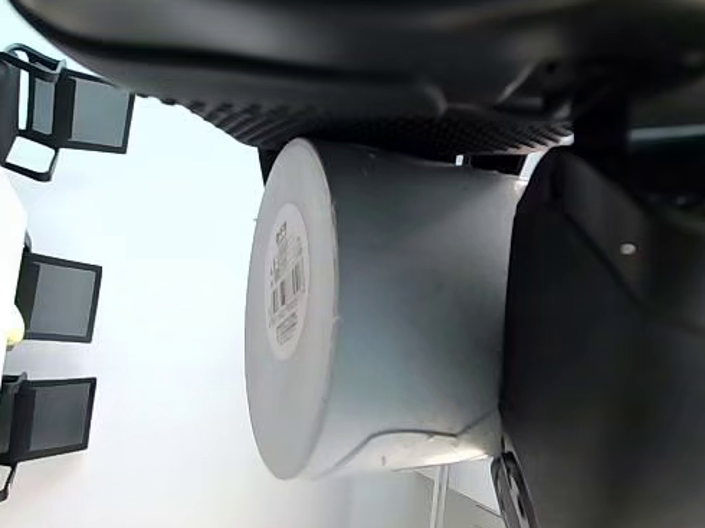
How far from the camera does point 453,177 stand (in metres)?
0.08

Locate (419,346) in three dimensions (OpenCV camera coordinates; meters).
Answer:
(0.010, 0.013, 0.065)

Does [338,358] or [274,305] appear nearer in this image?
[338,358]

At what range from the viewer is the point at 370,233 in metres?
0.07

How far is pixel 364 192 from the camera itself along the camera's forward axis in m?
0.07

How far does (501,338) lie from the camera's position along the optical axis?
2.69 inches

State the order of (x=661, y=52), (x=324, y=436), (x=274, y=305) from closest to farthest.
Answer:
1. (x=661, y=52)
2. (x=324, y=436)
3. (x=274, y=305)

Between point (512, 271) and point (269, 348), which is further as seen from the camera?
point (269, 348)

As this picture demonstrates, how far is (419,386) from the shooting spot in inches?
2.52

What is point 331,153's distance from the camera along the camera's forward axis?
0.07 meters

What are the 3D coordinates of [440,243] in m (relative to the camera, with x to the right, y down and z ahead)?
(0.015, -0.003, 0.069)

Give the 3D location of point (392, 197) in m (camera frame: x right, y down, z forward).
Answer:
(0.007, -0.011, 0.071)

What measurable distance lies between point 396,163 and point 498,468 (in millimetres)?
56

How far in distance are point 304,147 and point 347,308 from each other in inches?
1.23

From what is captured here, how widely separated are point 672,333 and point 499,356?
30mm

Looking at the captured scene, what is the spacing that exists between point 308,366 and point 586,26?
2.22 inches

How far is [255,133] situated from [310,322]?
3.7 centimetres

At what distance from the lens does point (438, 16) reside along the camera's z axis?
4.3 cm

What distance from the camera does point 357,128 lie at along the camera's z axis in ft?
0.24

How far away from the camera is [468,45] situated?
1.76 inches

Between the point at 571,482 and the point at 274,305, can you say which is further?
the point at 274,305

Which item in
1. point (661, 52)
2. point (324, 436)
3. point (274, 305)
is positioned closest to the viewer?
point (661, 52)

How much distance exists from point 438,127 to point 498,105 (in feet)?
0.06
